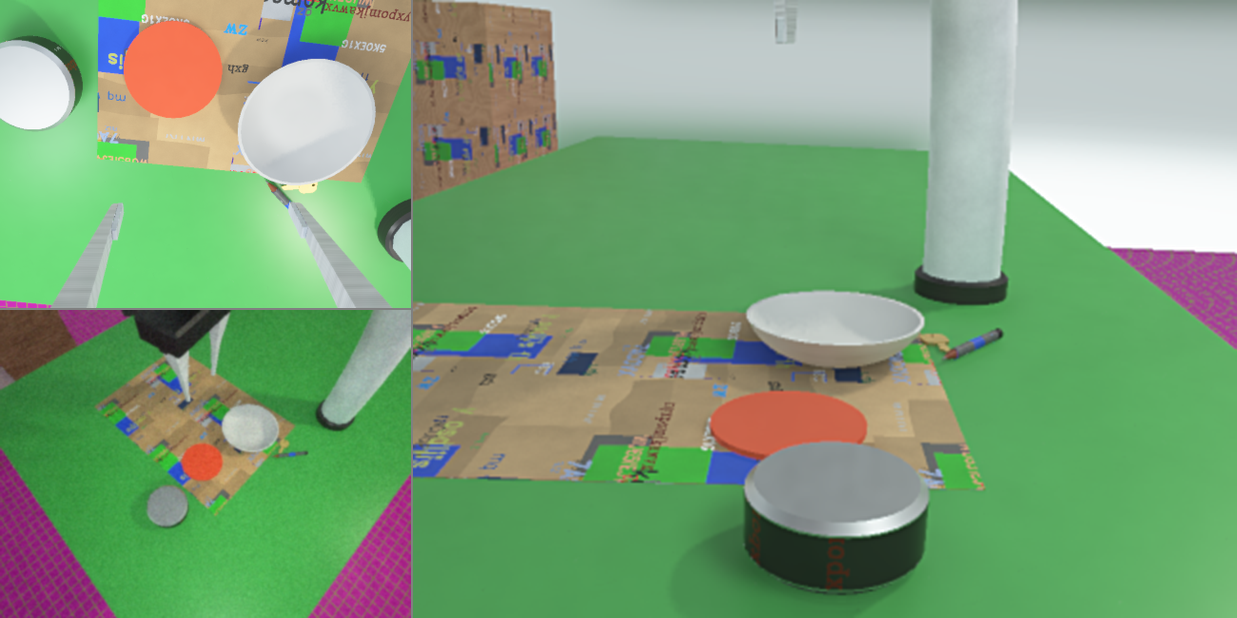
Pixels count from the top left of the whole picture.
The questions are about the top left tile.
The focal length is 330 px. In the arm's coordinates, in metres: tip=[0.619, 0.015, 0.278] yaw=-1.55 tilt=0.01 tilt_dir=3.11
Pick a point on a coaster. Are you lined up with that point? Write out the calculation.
Coaster: pixel (172, 70)
Going straight down, the gripper lands at: (188, 65)
Offset right in the picture ≈ -0.016 m
Offset up in the picture ≈ -0.005 m
Picture right, in the arm's axes = (cos(yaw), sin(yaw)) = (cos(-1.55), sin(-1.55)) = (0.021, -1.000)
Picture up, in the arm's axes = (-sin(yaw), cos(yaw)) = (1.000, 0.021)
Move = offset right · picture right + offset up · picture up = -0.016 · (0.021, -1.000) + (-0.005) · (1.000, 0.021) = (-0.005, 0.016) m
New position = tip + move = (0.619, 0.015) + (-0.005, 0.016) = (0.614, 0.031) m
Distance to move = √((-0.005)² + 0.016²) = 0.017 m
Lined up (within 0.02 m)? 0.017 < 0.02, so yes
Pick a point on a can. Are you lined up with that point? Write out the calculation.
Can: pixel (29, 83)
Going straight down, the gripper lands at: (188, 65)
Offset right in the picture ≈ -0.141 m
Offset up in the picture ≈ -0.010 m
Picture right, in the arm's axes = (cos(yaw), sin(yaw)) = (cos(-1.55), sin(-1.55)) = (0.021, -1.000)
Picture up, in the arm's axes = (-sin(yaw), cos(yaw)) = (1.000, 0.021)
Move = offset right · picture right + offset up · picture up = -0.141 · (0.021, -1.000) + (-0.010) · (1.000, 0.021) = (-0.013, 0.141) m
New position = tip + move = (0.619, 0.015) + (-0.013, 0.141) = (0.606, 0.156) m
Distance to move = √((-0.013)² + 0.141²) = 0.142 m
Lined up (within 0.02 m)? 0.142 ≥ 0.02, so no
